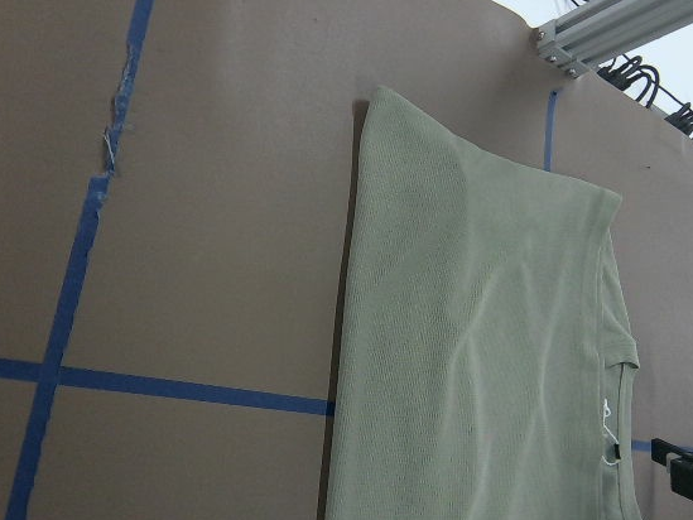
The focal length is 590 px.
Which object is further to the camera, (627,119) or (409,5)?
(627,119)

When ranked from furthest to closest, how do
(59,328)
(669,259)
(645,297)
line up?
(669,259) → (645,297) → (59,328)

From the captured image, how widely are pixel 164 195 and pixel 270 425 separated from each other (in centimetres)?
16.2

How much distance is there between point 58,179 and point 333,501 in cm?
26.7

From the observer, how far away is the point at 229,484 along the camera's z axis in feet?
1.188

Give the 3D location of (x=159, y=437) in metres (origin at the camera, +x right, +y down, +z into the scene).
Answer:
(-0.108, 0.103, 0.343)

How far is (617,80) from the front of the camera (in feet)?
2.590

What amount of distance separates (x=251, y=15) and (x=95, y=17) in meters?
0.108

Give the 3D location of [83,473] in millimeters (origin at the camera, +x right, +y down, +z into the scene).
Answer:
(-141, 115, 319)

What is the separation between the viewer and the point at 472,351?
490mm

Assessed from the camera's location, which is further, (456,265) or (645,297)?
(645,297)

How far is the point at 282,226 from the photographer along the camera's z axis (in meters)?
0.408

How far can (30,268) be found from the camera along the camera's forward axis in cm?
31.9

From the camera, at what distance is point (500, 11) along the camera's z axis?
0.579 meters

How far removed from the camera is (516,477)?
1.624 ft

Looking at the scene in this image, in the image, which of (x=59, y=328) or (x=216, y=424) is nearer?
(x=59, y=328)

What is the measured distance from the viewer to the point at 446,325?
47.8 cm

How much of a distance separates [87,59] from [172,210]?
101 millimetres

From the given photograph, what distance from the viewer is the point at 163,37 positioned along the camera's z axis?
380 millimetres

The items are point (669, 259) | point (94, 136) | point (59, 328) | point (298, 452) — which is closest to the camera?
point (59, 328)

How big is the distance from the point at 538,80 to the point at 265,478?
0.466m

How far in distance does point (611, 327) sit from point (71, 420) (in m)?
0.512

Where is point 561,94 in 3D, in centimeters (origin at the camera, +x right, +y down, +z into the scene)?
(22.8, -17.6, 61.8)
